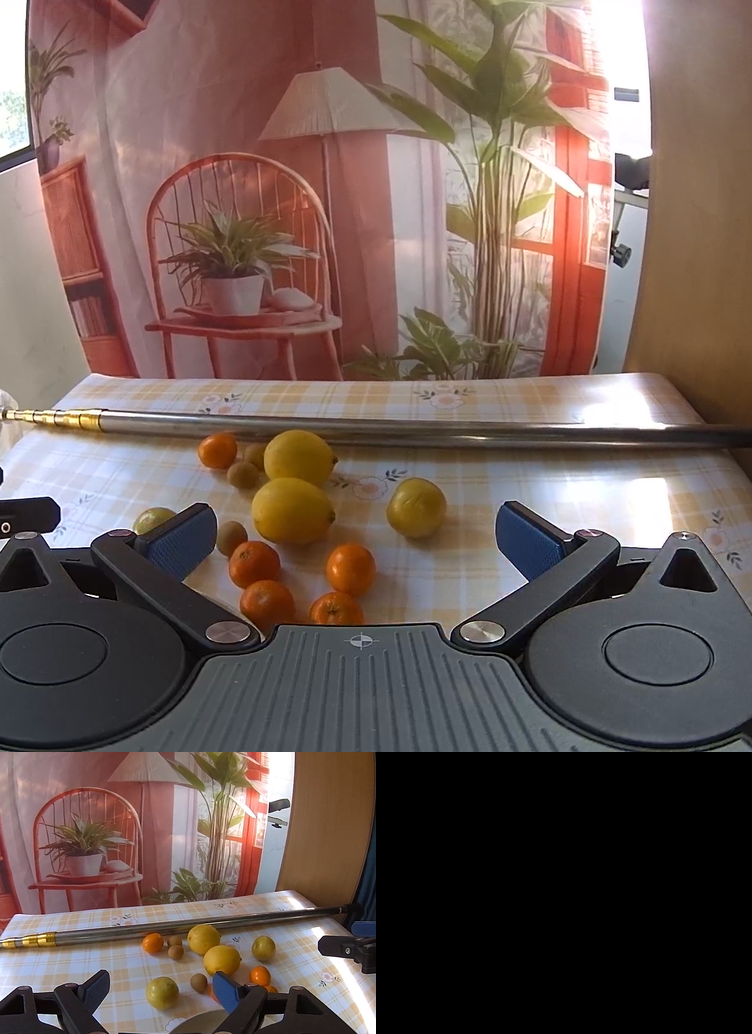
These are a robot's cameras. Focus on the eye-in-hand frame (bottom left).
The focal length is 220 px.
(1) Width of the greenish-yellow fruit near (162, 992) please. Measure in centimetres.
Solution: 4.7 centimetres or so.
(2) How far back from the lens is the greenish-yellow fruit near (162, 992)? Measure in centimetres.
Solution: Approximately 28.0 centimetres.
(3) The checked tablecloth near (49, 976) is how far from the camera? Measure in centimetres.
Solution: Roughly 33.9 centimetres.
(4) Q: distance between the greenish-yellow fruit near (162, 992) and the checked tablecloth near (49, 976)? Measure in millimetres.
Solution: roughly 208 millimetres
